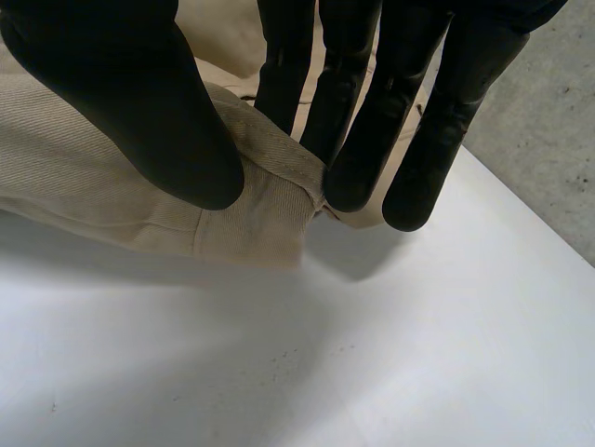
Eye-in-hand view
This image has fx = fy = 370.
The camera sees pixel column 495, row 342 at a depth of twenty-six centimetres.
The z-distance from the camera to pixel column 128, row 111 is seven centimetres.
In this image, the depth of pixel column 577, row 78 is roughly fifty-two centimetres.
